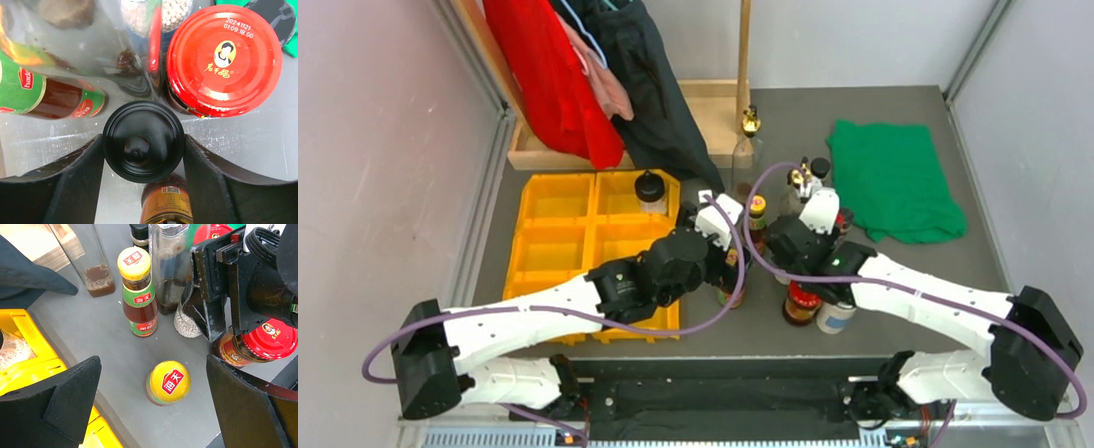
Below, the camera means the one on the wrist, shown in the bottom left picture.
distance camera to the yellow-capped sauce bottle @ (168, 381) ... 141 mm.
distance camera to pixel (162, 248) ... 273 mm.
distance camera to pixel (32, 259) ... 340 mm.
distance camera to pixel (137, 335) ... 351 mm.
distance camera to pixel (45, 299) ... 374 mm.
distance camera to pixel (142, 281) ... 191 mm.
